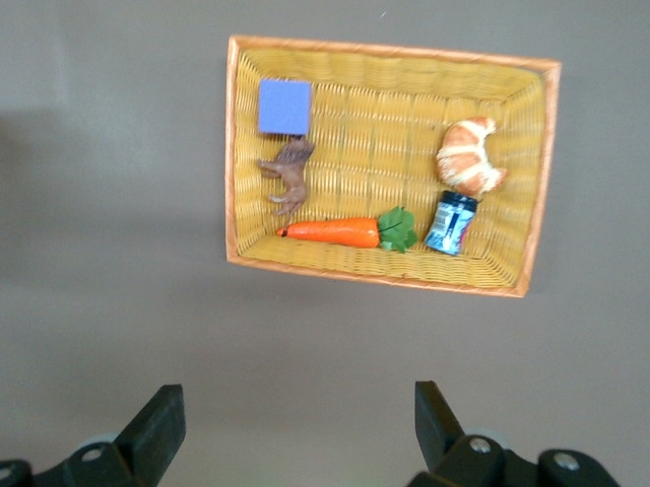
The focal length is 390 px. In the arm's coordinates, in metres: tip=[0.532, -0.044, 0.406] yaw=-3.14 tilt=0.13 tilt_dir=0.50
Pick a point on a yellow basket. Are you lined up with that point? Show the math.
Yellow basket: pixel (386, 279)
Going straight down, the gripper lands at: (347, 240)
Offset right in the image ≈ 0.052 m
Offset up in the image ≈ -0.047 m
Image right, in the arm's axes = (cos(yaw), sin(yaw)) = (cos(-3.14), sin(-3.14)) = (-1.000, -0.002)
Image up, in the arm's axes = (-sin(yaw), cos(yaw)) = (0.002, -1.000)
Move = offset right · image right + offset up · image up = 0.052 · (-1.000, -0.002) + (-0.047) · (0.002, -1.000) = (-0.052, 0.047) m
Goal = tip + move = (0.532, -0.044) + (-0.052, 0.047) = (0.480, 0.003) m
Distance to move = √((-0.052)² + 0.047²) = 0.070 m
Lined up (within 0.02 m)? 0.070 ≥ 0.02, so no
